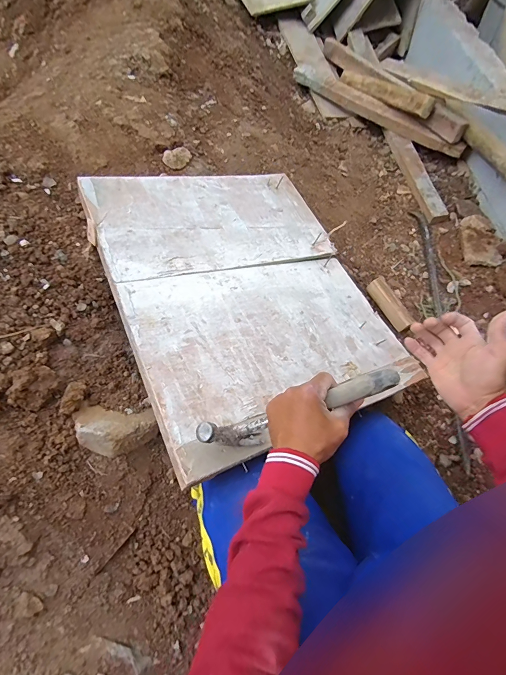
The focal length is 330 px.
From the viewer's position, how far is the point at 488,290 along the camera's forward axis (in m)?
0.980

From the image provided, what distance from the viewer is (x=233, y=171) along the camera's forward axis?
3.004 feet

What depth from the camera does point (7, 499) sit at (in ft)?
1.604

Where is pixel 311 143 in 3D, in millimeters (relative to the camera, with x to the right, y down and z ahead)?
(217, -714, 1224)

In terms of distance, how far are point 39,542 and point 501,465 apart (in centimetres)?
63.9

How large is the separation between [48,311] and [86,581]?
45.9cm

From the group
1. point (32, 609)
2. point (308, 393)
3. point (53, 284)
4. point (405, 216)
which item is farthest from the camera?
point (405, 216)

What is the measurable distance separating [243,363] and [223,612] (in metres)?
0.347

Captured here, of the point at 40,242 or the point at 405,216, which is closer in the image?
the point at 40,242

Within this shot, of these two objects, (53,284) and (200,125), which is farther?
(200,125)

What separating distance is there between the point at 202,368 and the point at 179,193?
0.464 m

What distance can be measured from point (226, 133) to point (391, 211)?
0.602 metres

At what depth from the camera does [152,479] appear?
59.5cm

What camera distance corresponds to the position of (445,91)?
1.126 meters

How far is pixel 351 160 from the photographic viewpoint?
4.065 ft

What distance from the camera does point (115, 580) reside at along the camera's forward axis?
0.552 meters

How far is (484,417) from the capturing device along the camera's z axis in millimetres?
407

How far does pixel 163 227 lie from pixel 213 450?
18.51 inches

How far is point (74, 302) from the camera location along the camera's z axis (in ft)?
2.112

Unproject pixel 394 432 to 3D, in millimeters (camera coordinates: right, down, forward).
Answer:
(271, 182, 638)

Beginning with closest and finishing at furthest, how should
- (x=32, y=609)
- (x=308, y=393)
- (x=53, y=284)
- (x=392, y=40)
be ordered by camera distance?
(x=308, y=393) → (x=32, y=609) → (x=53, y=284) → (x=392, y=40)

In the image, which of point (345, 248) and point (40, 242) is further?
point (345, 248)

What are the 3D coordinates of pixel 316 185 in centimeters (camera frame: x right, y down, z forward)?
(20.0, -48.0, 105.4)
